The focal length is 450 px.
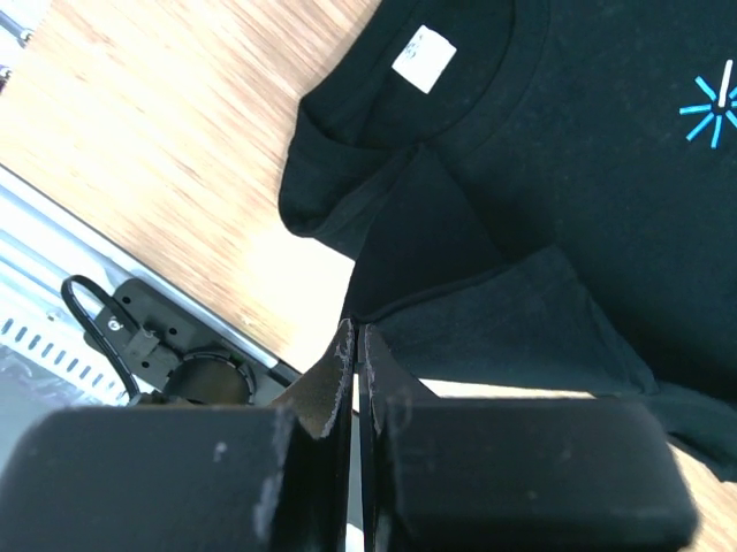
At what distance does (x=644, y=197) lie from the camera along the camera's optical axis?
0.33m

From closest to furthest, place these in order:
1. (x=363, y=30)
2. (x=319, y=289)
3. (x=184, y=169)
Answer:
(x=363, y=30), (x=184, y=169), (x=319, y=289)

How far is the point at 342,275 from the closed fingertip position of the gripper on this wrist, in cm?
19.3

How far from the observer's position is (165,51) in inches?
11.17

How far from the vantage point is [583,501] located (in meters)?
0.03

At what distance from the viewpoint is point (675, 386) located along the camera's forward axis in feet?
1.20

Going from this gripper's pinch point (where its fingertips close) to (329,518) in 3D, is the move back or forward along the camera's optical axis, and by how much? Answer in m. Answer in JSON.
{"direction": "back", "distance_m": 0.085}

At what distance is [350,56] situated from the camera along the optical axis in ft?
0.92

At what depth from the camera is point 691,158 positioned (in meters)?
0.32

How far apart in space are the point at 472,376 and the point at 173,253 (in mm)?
231

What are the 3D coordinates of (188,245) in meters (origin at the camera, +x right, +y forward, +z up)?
(-0.132, 0.329, 0.024)

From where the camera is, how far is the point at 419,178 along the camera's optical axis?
302 millimetres

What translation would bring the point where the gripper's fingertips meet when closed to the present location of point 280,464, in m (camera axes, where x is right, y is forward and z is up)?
(-0.003, -0.116, 0.005)

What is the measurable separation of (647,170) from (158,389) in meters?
0.41

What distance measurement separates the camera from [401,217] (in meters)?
0.30

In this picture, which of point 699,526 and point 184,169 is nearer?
point 699,526

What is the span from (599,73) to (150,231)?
32.6cm

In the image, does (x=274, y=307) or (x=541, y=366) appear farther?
(x=274, y=307)

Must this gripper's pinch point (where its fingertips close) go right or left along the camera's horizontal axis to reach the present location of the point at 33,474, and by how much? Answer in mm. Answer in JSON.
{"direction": "left", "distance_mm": 20}

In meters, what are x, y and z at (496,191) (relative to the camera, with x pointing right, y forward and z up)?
(0.090, 0.320, 0.062)

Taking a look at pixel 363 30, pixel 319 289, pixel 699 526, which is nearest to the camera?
pixel 699 526

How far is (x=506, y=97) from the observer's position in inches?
11.59

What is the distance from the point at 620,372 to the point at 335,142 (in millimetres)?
264

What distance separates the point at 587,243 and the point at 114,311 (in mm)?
358

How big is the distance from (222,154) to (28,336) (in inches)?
8.66

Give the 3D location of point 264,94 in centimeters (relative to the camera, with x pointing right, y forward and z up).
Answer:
(-6.8, 29.1, 11.9)
